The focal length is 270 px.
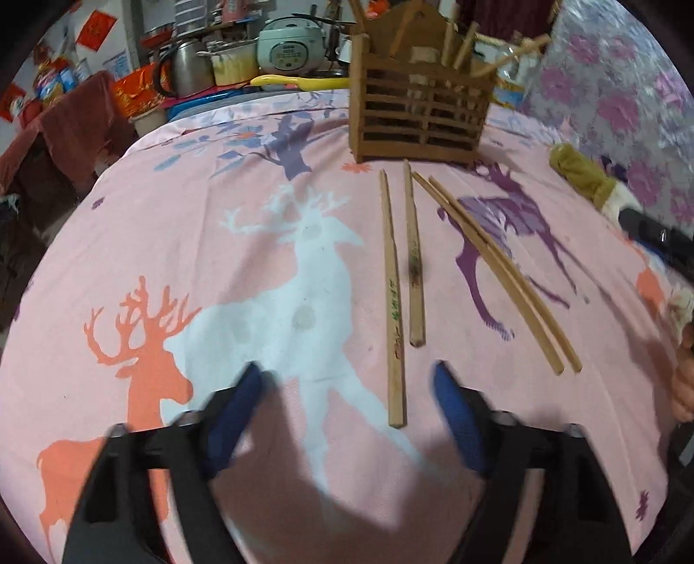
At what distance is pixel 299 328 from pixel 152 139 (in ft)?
1.616

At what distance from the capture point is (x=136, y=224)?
186 millimetres

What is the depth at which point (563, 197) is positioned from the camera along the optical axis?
26.2cm

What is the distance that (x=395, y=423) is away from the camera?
0.112m

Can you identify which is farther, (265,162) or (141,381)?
(265,162)

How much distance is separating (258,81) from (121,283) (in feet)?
2.153

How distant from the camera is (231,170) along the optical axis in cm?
23.0

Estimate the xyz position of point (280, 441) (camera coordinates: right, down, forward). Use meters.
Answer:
(-0.030, 0.065, 0.103)

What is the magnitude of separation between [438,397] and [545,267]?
157 mm

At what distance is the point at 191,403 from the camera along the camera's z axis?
0.352 ft

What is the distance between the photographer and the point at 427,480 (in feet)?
0.314

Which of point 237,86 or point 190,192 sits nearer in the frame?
point 190,192

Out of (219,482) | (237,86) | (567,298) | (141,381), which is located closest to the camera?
(219,482)

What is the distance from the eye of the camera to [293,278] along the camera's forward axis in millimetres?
156

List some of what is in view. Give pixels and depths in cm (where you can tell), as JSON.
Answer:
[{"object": "slatted wooden holder", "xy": [417, 117], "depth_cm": 21.8}, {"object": "rice cooker", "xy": [291, 46]}, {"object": "longest-reaching chopstick", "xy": [394, 304], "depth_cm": 15.0}]

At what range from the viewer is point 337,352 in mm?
132

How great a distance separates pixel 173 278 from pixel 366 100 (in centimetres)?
22.3

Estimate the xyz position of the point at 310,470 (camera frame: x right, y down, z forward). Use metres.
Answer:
(-0.017, 0.076, 0.097)
